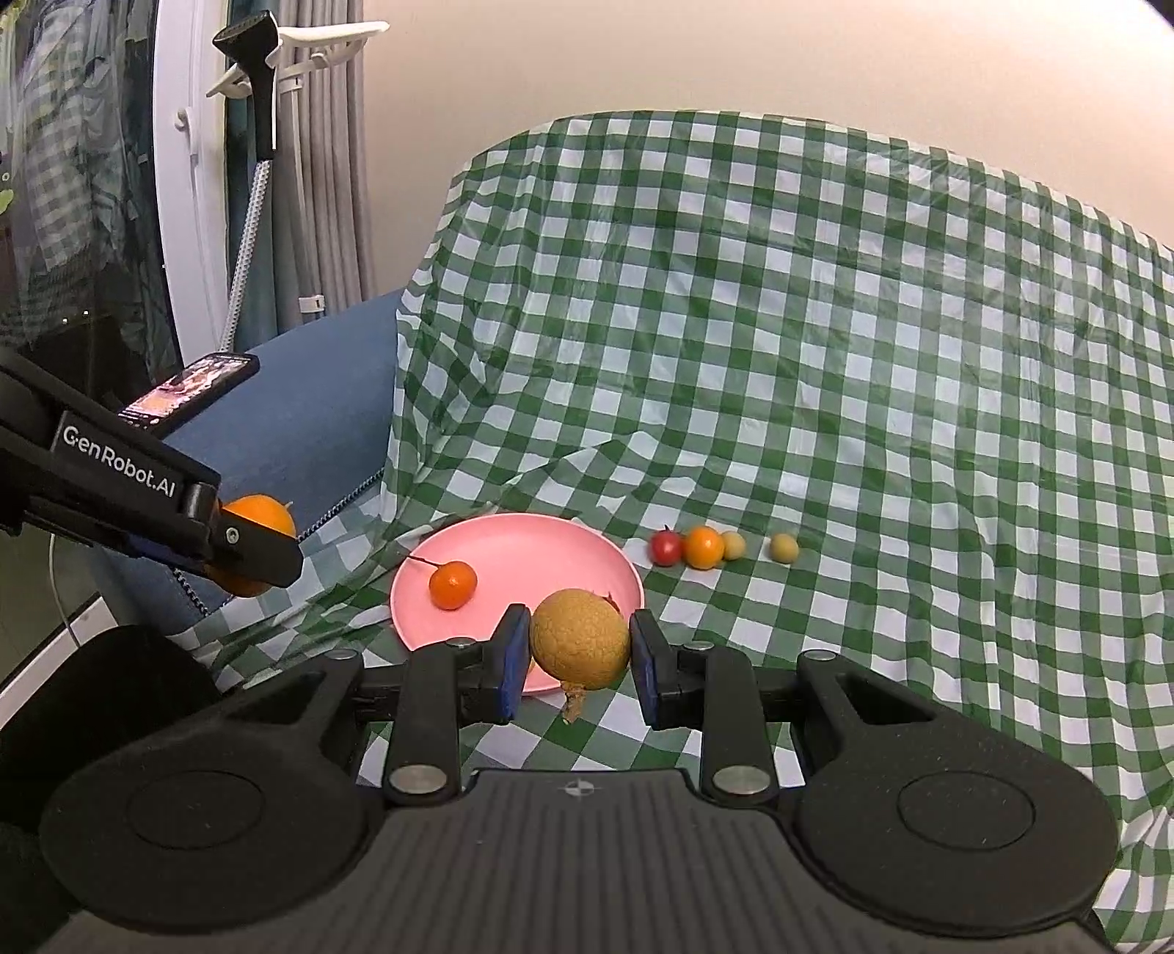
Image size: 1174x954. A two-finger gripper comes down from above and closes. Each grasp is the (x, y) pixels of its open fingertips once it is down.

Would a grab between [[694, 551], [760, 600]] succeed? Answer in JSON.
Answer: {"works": false, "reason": "finger_hits_object"}

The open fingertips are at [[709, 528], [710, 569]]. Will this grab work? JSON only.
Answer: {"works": true}

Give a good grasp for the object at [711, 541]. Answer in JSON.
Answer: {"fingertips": [[673, 525], [738, 567]]}

